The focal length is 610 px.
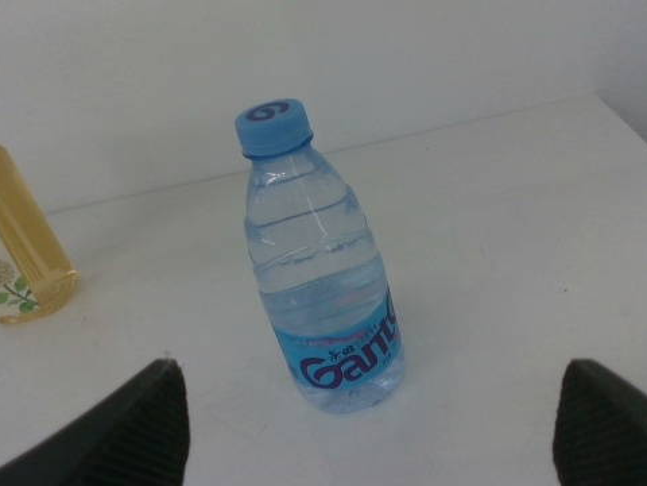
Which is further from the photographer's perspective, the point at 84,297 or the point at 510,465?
the point at 84,297

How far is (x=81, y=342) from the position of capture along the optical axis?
445mm

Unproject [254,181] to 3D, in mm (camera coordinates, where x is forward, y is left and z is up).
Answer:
(274, 31, 28)

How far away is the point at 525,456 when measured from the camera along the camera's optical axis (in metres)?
0.28

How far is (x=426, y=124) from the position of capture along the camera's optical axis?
2.067 ft

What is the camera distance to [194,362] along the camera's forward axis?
394mm

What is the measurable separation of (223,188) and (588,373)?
549 mm

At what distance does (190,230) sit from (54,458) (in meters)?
0.49

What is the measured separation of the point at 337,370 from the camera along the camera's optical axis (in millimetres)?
304

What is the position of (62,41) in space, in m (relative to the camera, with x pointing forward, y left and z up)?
(0.581, 0.246, 0.190)

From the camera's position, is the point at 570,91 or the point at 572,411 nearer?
the point at 572,411

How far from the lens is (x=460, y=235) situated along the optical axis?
449 millimetres

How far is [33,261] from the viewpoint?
1.540 ft

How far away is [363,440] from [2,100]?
516 millimetres

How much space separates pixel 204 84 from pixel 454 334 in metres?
0.38

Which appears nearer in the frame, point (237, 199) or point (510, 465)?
point (510, 465)

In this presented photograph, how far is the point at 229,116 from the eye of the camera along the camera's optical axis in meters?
0.62

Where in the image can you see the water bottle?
(320,263)
